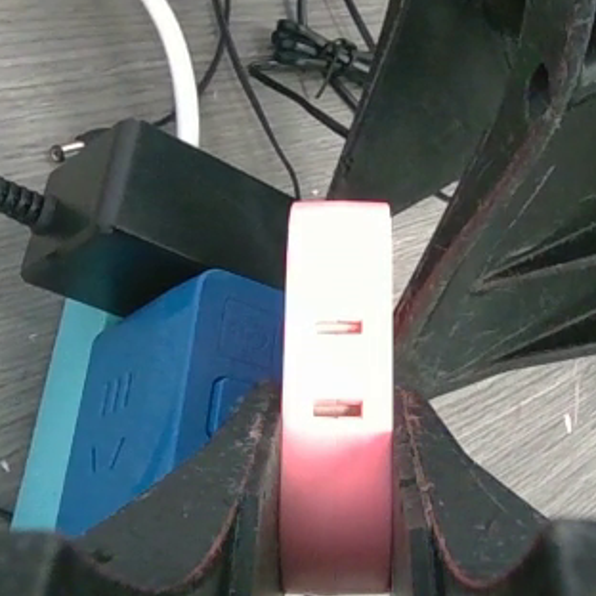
From the viewpoint of someone looking back toward the camera, is the black adapter on their left or right?
Right
Which way should a wrist camera swing, right or left, to re-center its view from the black adapter to the pink socket block seen at x=339, y=247?
Right
